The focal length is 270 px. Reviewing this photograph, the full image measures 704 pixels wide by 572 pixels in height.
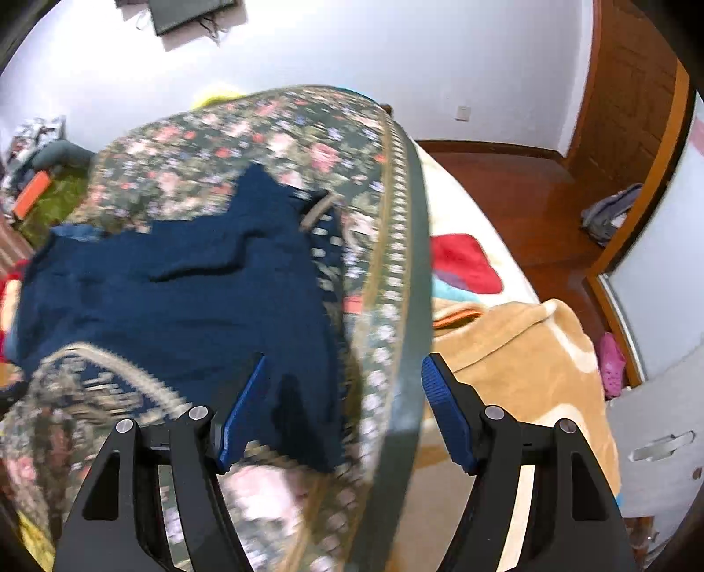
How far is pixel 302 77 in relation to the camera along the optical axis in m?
0.96

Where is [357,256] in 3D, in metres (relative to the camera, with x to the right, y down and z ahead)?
(0.015, -0.033, 0.258)

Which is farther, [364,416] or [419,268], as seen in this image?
[419,268]

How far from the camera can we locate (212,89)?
914mm

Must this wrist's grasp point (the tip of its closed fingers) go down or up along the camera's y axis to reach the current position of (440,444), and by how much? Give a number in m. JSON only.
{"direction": "down", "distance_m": 0.070}

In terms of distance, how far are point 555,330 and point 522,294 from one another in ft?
0.28

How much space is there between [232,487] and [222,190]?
371mm

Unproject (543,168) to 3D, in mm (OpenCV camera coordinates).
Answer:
(1297, -791, 1260)

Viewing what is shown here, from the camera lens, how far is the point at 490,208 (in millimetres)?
1048

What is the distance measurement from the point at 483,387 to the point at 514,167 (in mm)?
1622

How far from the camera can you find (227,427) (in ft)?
0.21

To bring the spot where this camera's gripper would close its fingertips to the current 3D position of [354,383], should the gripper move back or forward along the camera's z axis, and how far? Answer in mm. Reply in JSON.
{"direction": "forward", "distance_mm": 64}

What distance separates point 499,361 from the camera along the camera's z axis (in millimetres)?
185

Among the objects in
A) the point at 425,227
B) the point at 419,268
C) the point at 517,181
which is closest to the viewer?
the point at 419,268

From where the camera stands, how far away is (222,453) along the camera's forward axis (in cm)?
5.9

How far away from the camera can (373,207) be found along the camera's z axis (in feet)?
1.14

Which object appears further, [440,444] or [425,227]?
[425,227]

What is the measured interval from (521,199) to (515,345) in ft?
4.16

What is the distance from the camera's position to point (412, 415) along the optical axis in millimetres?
174

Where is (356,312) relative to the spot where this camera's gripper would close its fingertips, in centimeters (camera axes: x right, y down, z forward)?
(1.0, -1.9, 9.5)

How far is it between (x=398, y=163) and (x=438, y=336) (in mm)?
292

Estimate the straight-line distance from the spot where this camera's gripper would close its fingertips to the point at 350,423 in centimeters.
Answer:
7.6

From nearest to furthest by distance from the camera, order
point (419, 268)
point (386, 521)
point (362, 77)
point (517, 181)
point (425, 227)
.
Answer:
point (386, 521)
point (419, 268)
point (425, 227)
point (362, 77)
point (517, 181)

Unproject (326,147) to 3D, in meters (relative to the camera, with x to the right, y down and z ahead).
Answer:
(-0.026, -0.227, 0.384)

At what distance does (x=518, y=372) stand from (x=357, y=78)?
135.4 cm

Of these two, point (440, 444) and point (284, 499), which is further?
point (440, 444)

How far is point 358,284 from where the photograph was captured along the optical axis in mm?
239
